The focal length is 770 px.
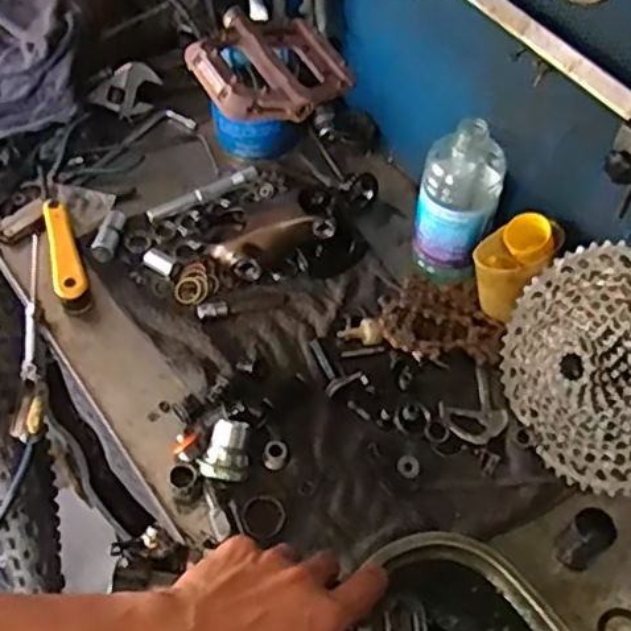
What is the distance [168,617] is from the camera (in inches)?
16.08

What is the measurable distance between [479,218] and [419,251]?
3.22 inches

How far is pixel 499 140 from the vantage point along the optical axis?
28.13 inches

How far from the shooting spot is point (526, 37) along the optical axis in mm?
611

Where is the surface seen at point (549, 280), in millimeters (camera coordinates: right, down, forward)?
(202, -30, 669)

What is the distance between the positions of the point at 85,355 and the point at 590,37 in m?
0.51

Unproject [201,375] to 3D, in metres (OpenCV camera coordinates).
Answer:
(-0.105, 0.055, 0.702)

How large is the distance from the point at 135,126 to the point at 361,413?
464 mm

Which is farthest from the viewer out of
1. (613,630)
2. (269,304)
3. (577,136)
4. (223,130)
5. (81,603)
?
(223,130)

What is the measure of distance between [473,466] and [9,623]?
1.340 feet

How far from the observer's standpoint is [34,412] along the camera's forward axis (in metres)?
0.76

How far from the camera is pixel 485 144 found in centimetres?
68.3

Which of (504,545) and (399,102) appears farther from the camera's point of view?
(399,102)

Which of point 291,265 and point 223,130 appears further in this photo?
point 223,130

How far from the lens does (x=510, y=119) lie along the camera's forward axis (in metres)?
0.70

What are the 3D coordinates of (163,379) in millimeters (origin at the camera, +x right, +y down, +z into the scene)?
(-140, 59, 702)

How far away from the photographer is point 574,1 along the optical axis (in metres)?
0.58

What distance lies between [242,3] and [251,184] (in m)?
0.27

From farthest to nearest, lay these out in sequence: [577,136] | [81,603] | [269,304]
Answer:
[269,304]
[577,136]
[81,603]

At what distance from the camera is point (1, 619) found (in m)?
0.38

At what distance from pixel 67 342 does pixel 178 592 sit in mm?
368

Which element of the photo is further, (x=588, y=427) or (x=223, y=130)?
(x=223, y=130)

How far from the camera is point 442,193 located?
28.12 inches
